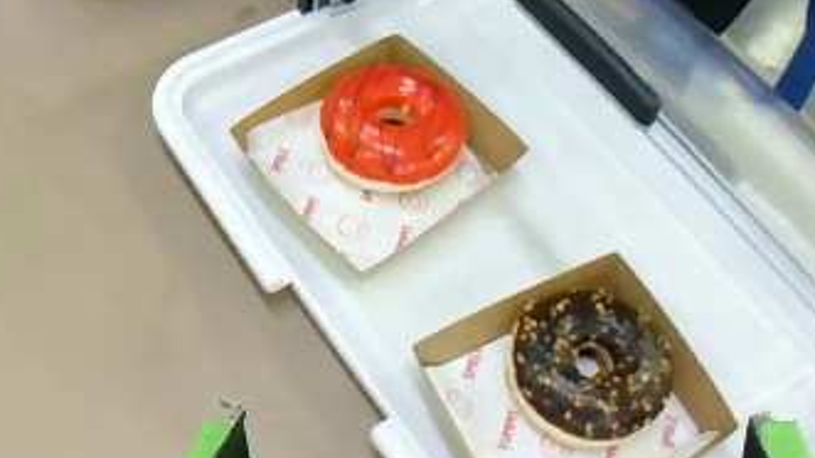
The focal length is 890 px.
Which direction would be a mistaken instruction for sliding from the chocolate donut at (x=567, y=333) over to the red donut at (x=392, y=124) in this image, left or right?
Right
If the photo were cut vertically halfway between the red donut at (x=392, y=124) and the chocolate donut at (x=567, y=333), would the chocolate donut at (x=567, y=333) be on the right or left piece?
Right
Tearing strips off a print of this image starting at its bottom, which of the red donut at (x=392, y=124) or the chocolate donut at (x=567, y=333) is torn away first?
The chocolate donut
